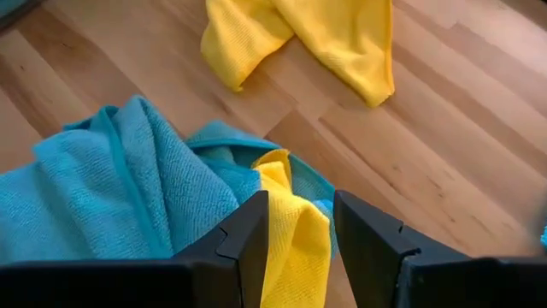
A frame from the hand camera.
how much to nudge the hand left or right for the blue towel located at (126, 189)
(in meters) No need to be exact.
left: 0.10 m

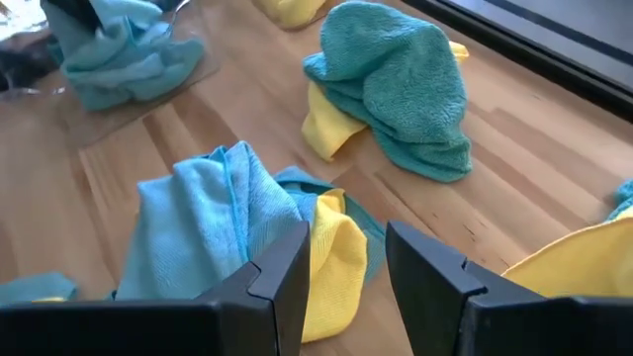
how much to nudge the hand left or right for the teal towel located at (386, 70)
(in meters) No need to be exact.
right: 0.05 m

